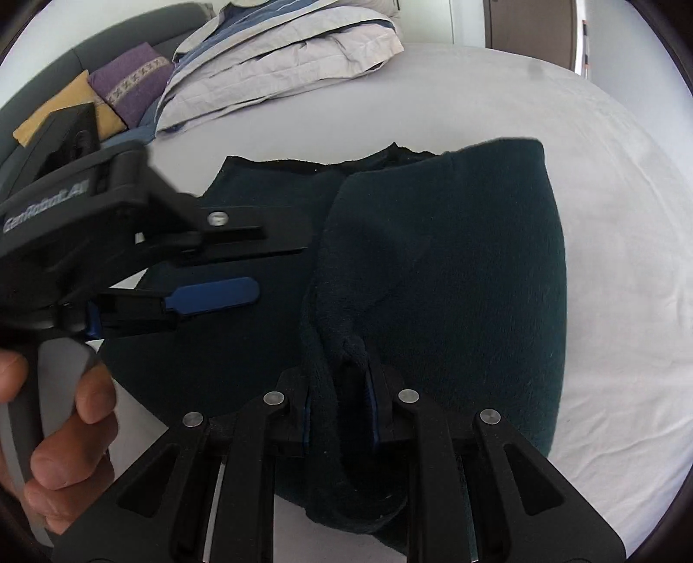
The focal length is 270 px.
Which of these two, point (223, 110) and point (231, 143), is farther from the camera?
point (223, 110)

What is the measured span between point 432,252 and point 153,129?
91.9 centimetres

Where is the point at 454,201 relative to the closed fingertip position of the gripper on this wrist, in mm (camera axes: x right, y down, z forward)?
(67, -86, 20)

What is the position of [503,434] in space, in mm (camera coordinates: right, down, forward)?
(47, 45, 59)

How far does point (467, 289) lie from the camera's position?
0.125m

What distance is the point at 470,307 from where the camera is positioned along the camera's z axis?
0.121m

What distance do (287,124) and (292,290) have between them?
335 millimetres

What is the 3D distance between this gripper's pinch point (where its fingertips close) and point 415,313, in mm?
41

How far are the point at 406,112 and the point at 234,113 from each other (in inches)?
15.96

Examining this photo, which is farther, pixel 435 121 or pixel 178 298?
pixel 435 121

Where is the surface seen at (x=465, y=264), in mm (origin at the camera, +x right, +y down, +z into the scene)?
(64, -9, 131)

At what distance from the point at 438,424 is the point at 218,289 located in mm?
155

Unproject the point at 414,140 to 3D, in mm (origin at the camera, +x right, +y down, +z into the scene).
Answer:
(85, -168, 281)

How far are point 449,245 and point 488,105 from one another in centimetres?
36.4

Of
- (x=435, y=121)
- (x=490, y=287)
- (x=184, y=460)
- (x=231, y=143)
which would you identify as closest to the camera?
(x=184, y=460)

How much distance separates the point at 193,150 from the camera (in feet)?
1.414

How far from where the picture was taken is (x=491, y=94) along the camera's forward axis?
34.3 centimetres

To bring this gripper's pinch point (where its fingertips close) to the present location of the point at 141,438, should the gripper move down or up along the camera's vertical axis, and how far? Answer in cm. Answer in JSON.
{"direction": "down", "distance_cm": 9.4}

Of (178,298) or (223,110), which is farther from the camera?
(223,110)

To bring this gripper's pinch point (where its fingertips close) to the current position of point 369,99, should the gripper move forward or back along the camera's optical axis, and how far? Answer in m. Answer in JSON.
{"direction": "forward", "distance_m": 0.249}

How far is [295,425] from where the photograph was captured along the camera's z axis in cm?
7.2

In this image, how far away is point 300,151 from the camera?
31.5cm

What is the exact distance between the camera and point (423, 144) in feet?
0.896

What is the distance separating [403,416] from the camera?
2.90 inches

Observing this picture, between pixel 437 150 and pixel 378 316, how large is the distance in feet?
0.755

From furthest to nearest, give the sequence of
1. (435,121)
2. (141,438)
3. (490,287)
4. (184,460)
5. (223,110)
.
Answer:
(223,110), (435,121), (141,438), (490,287), (184,460)

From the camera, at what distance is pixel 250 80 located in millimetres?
431
